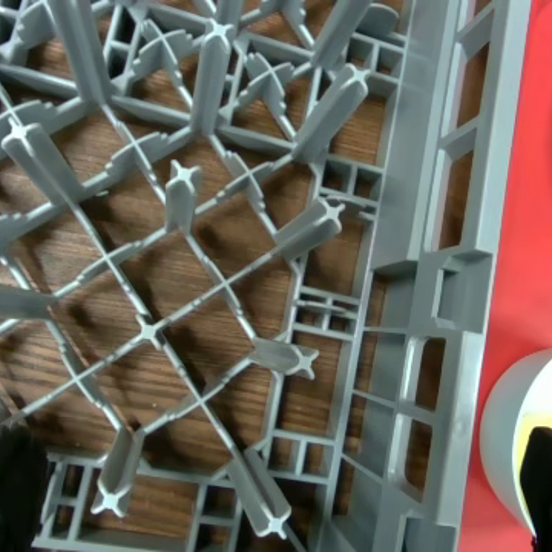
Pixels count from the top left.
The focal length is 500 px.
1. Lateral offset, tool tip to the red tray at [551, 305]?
Right: 6.3 in.
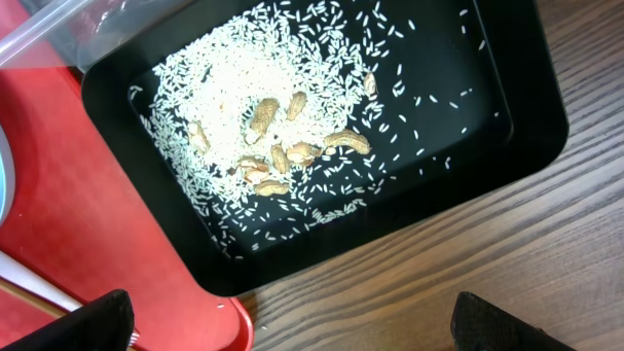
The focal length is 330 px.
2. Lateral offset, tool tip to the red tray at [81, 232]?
Left: 7.2 in.
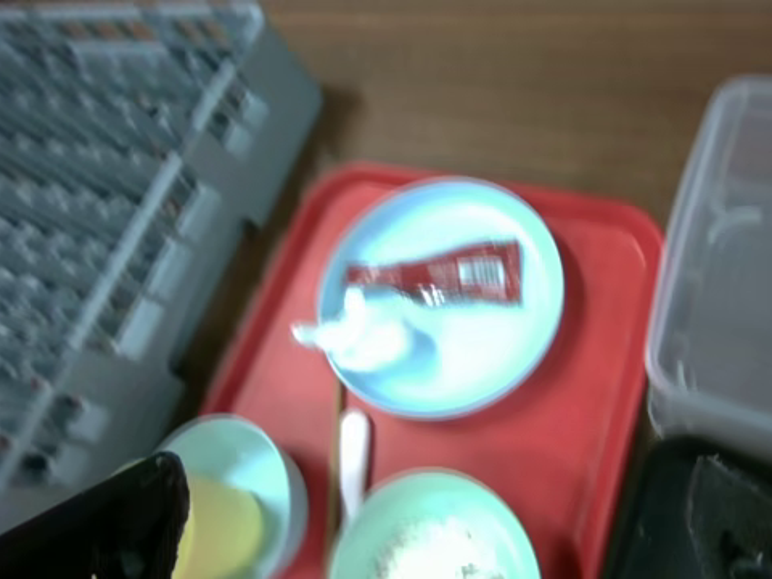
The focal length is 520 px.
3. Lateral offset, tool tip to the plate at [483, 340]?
Right: 1.2 in.
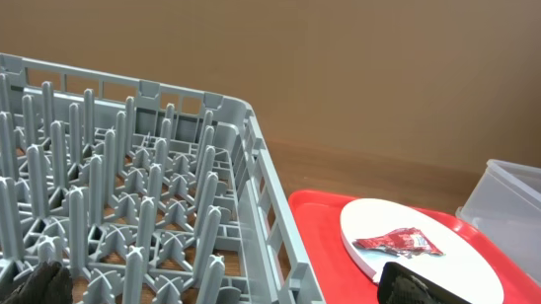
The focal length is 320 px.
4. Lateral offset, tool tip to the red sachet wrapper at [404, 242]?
Right: 8.8 in.
